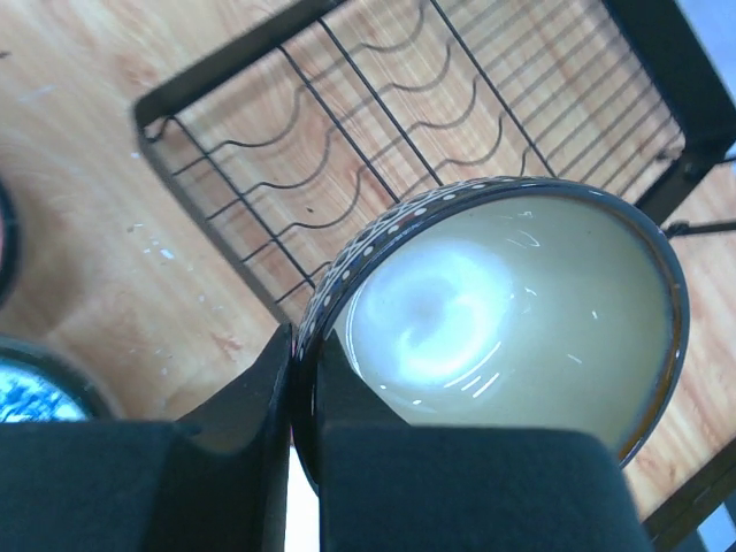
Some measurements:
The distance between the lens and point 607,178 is 18 in.
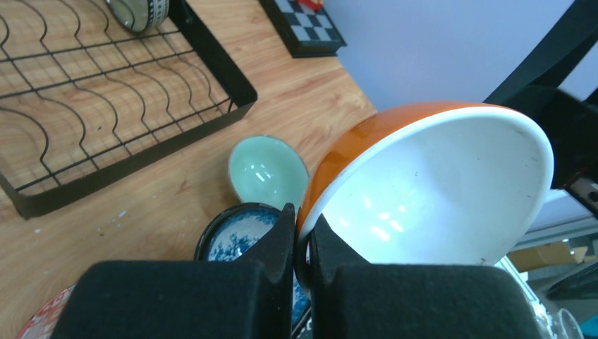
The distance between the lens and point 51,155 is 12 in.
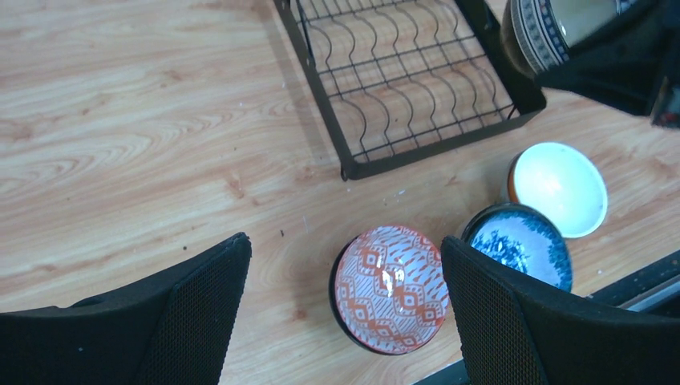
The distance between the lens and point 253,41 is 19 in.
